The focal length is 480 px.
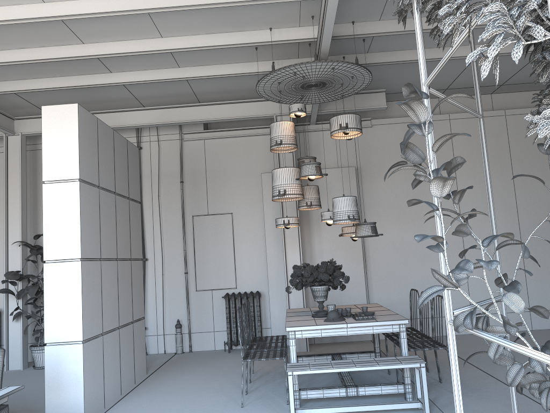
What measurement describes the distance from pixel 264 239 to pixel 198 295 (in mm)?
1519

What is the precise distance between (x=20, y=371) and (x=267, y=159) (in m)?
5.29

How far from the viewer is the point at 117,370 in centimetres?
560

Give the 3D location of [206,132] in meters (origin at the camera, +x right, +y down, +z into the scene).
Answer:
(-1.24, -1.34, 8.64)

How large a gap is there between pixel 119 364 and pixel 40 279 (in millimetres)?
3666

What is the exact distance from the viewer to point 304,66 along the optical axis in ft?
18.1

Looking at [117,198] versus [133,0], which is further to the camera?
[117,198]

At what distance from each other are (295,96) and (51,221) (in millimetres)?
3466

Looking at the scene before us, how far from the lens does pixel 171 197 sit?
856 cm

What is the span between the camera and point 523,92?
29.6 ft

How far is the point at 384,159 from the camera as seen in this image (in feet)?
27.9

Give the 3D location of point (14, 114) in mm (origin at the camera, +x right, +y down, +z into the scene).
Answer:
(-4587, -1624, 8395)

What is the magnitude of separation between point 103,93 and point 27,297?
12.7ft

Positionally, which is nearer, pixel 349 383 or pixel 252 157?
pixel 349 383

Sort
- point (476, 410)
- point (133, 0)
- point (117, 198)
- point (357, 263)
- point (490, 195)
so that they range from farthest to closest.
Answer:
point (357, 263)
point (117, 198)
point (133, 0)
point (476, 410)
point (490, 195)

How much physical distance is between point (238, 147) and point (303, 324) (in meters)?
4.47

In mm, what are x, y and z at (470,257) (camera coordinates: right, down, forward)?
(3399, 890, 8269)

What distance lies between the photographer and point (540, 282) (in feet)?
26.9

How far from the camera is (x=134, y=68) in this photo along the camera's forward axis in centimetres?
683

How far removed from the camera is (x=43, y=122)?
5008 mm

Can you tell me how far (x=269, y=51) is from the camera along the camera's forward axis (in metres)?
6.58

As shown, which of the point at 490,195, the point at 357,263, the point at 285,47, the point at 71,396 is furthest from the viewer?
the point at 357,263
